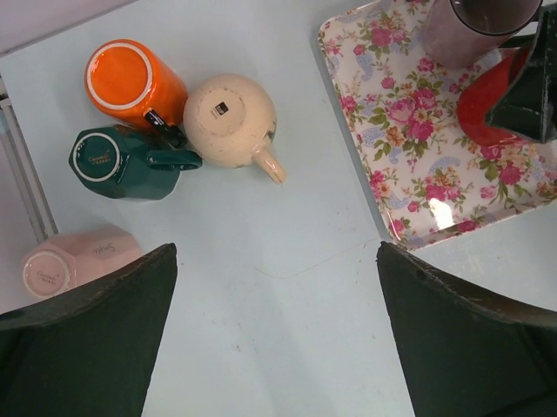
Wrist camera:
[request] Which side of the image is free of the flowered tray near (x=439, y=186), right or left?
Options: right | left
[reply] left
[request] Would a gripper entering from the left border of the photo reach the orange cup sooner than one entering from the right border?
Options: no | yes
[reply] yes
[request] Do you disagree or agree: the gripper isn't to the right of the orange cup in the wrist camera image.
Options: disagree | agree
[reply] disagree
